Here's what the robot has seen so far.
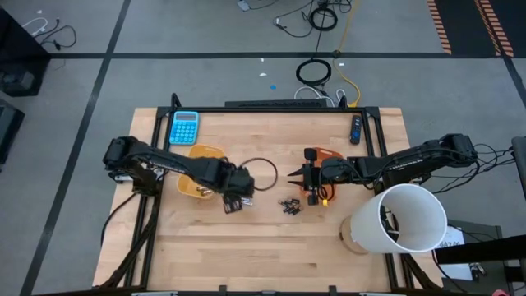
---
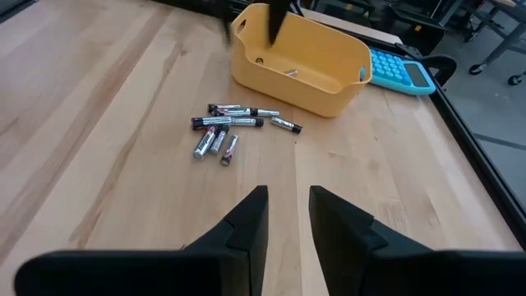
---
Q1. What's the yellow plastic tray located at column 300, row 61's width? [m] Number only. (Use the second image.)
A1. 0.19

